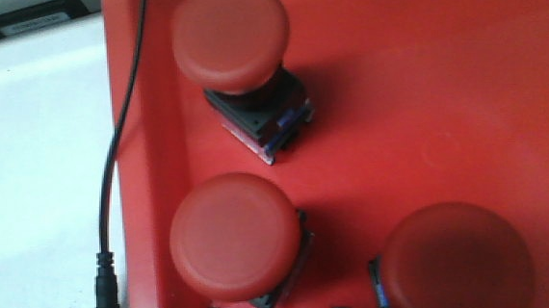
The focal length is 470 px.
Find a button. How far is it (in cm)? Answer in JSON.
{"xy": [236, 234], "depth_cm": 13.6}
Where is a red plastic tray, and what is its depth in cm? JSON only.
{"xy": [439, 97], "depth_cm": 21.9}
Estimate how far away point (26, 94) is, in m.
0.254
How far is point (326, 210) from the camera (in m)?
0.215
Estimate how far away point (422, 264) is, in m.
0.126
